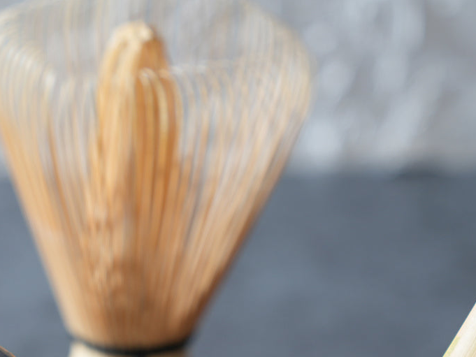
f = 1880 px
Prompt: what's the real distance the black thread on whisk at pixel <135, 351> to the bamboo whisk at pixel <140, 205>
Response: ~0.033 metres

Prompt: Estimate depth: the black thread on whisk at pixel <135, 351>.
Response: The depth is 0.377 metres.

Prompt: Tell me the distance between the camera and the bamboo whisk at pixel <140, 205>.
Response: About 0.359 metres from the camera.

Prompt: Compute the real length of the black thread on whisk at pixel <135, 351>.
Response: I'd put the black thread on whisk at pixel <135, 351> at 0.023 metres.

